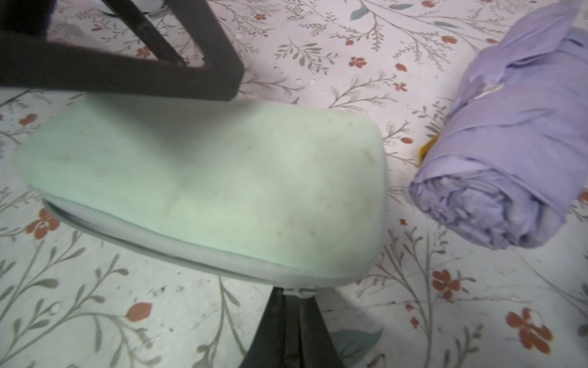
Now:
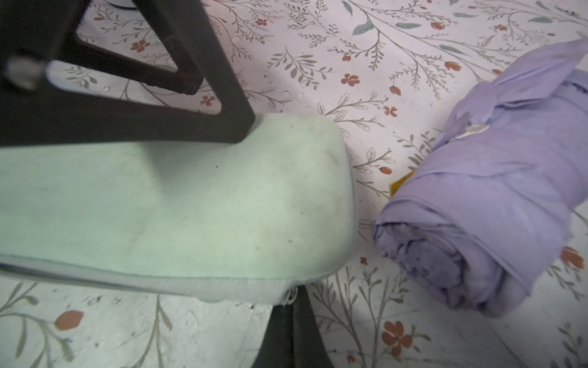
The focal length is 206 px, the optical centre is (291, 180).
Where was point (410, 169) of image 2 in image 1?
[428, 137]
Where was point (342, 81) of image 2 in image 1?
[349, 64]
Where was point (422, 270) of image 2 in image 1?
[466, 215]
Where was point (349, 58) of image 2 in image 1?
[352, 42]
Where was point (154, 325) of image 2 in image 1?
[222, 304]
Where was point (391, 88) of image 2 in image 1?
[397, 66]
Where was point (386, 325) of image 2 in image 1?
[435, 274]
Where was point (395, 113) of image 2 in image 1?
[405, 88]
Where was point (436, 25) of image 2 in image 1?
[427, 4]
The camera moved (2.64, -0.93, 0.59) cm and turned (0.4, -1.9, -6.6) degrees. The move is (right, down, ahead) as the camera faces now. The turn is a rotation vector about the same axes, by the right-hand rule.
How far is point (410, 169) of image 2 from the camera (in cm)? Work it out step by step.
In image 1: (428, 137)
Lens distortion: small
Corrected for the turn = (428, 137) rotated by (-0.4, 1.9, 6.6) degrees = (442, 154)
Shift in x = 442 - 410 = 32 px
Pixels from centre = 442 - 291 = 151 px
Depth = (focal length * move right - pixels from centre * move ahead) / shift = (206 * 2.64 - 151 * 0.59) / 32 = (543.84 - 89.09) / 32 = 454.75 / 32 = 14.2 cm
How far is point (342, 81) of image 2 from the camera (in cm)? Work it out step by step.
In image 1: (349, 64)
Lens distortion: small, but non-square pixels can throw off triangulation
Depth by eye: about 18.4 cm
